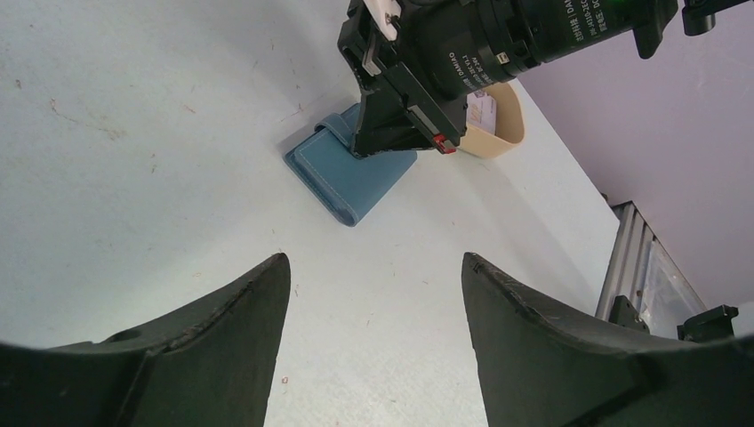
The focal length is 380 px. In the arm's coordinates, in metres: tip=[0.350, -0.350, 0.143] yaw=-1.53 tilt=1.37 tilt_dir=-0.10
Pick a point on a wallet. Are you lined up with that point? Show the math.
Wallet: at (349, 181)
Where the gripper would land if it went straight down: (265, 315)
Gap right in the image ≈ 0.048 m
Gap up in the image ≈ 0.107 m
Image right, in the arm's axes = (cos(yaw), sin(yaw)) = (cos(-1.53), sin(-1.53)) = (0.041, -0.999)
Image up, in the arm's axes = (-sin(yaw), cos(yaw)) = (0.999, 0.041)
Move = gap right × image right + gap up × image up = 0.048 × (0.041, -0.999) + 0.107 × (0.999, 0.041) = (0.109, -0.044) m
Goal = tip + move = (0.350, -0.350) + (0.109, -0.044) = (0.459, -0.394) m
Length of the move = √(0.109² + (-0.044)²) = 0.118 m
Lined up (within 0.02 m)? 0.118 ≥ 0.02, so no
